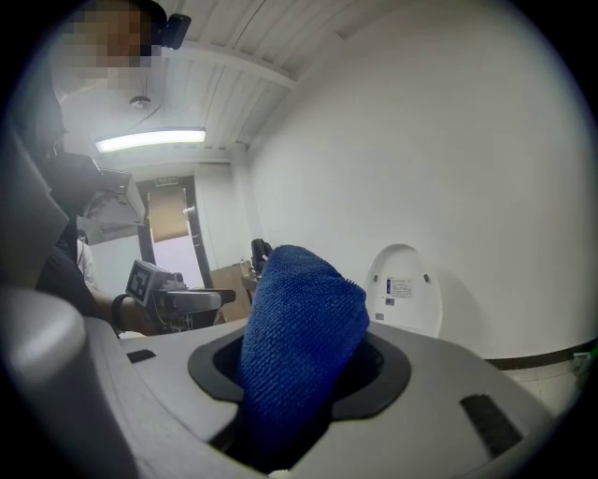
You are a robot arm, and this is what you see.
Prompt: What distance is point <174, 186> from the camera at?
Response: 5.9ft

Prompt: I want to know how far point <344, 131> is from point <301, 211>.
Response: 2.5ft

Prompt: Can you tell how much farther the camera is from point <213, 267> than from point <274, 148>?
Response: 1.3ft

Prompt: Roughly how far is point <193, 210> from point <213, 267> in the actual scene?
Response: 3.3ft

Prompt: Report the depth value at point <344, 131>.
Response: 2.7ft

